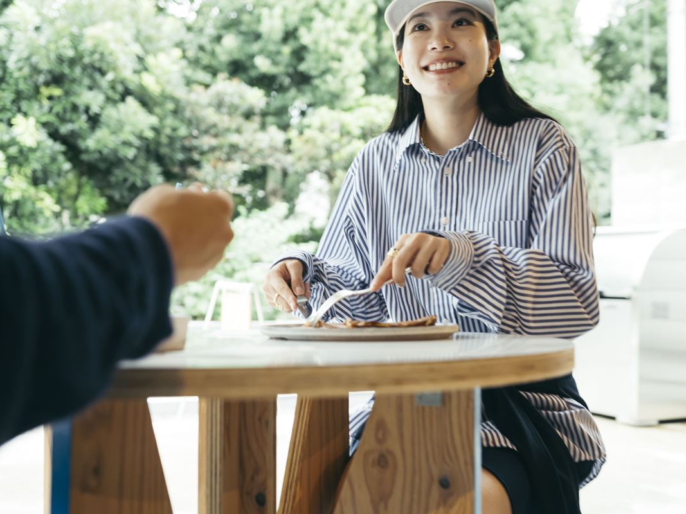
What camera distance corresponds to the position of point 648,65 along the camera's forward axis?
864 centimetres

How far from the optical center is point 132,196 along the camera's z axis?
24.7 ft

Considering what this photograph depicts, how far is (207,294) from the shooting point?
24.6 ft

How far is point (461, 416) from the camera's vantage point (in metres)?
0.93

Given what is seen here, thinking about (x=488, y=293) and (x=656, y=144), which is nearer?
(x=488, y=293)

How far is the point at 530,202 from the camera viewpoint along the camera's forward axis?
4.52 ft

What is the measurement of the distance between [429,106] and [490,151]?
0.18 metres

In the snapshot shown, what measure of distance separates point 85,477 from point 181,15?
741 cm

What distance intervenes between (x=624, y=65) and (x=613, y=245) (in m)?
4.91

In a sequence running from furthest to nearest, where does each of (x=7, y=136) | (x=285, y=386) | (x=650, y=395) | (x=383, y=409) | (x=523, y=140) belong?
(x=7, y=136), (x=650, y=395), (x=523, y=140), (x=383, y=409), (x=285, y=386)

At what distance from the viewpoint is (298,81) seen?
821cm

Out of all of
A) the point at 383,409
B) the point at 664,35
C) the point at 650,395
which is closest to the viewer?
the point at 383,409

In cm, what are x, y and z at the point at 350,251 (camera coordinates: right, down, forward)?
(2, -1, 159)

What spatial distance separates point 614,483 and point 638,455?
51 centimetres

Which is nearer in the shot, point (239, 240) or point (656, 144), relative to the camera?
point (656, 144)

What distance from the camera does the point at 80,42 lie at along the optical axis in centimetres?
707

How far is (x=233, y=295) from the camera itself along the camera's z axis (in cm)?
184

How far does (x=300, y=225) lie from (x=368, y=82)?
1.70 metres

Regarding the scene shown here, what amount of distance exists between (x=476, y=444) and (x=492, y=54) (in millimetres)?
869

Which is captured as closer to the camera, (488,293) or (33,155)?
(488,293)

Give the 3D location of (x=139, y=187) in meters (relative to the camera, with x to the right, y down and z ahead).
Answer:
(-1.94, -0.67, 7.50)

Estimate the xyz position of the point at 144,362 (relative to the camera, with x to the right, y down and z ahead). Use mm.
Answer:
(-180, 96, 714)

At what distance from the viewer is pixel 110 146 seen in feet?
23.7
